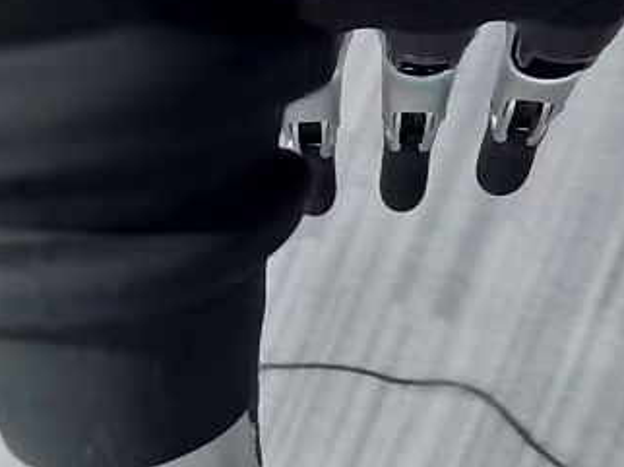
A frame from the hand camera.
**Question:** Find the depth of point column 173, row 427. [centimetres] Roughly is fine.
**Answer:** approx. 8 cm

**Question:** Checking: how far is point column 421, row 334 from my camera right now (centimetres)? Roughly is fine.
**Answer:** approx. 82 cm

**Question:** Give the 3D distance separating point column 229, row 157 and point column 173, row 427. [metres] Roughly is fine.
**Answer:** approx. 0.04 m

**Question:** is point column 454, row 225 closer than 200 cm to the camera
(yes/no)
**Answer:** yes

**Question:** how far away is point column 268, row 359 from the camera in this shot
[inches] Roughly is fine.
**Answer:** approx. 40 in

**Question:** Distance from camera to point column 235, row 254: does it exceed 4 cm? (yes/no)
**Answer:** yes

